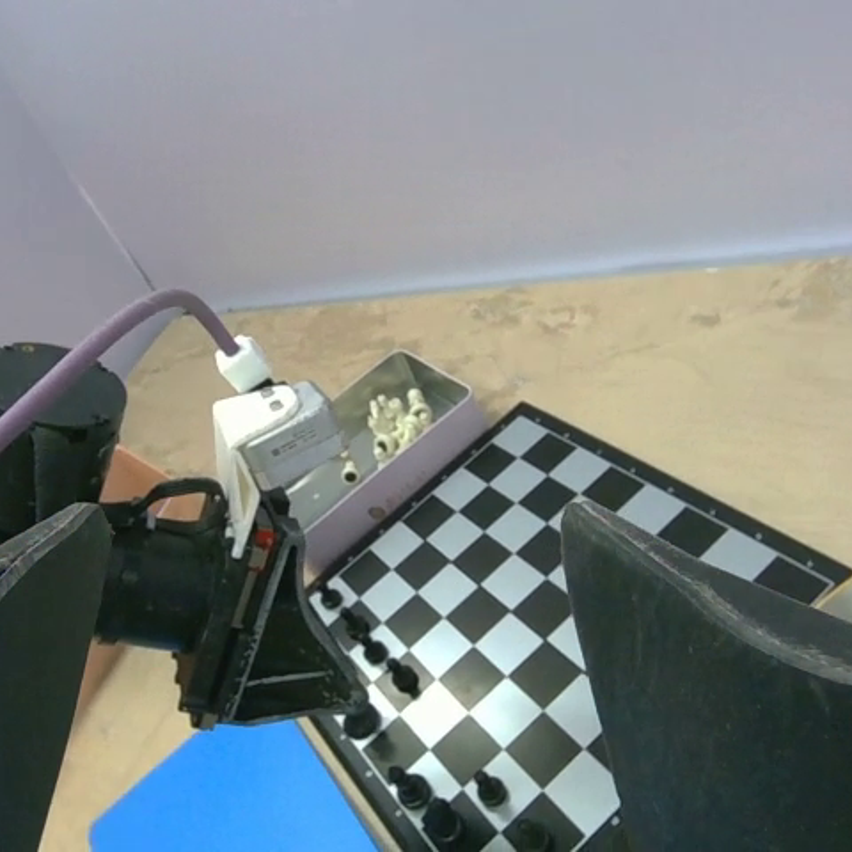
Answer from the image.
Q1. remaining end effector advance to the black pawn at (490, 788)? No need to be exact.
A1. 3 cm

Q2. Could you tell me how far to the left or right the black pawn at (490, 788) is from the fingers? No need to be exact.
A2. 8 cm to the right

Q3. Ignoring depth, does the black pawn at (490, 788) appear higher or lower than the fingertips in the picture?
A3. lower

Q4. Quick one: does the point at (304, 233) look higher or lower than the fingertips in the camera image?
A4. higher

